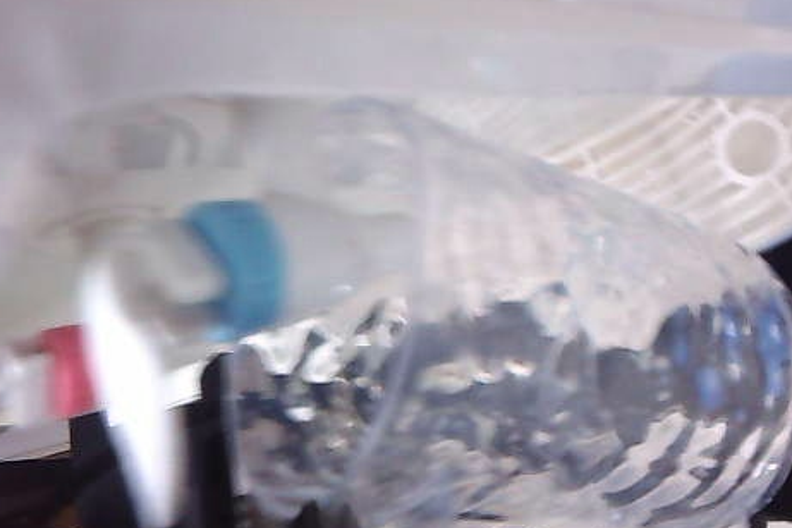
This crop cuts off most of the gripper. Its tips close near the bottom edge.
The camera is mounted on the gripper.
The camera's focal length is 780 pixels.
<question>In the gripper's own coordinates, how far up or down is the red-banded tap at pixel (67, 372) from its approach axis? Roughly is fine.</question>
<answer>You'd move 62 millimetres down.</answer>
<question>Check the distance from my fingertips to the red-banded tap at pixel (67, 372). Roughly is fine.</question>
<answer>133 millimetres from the fingertips.</answer>
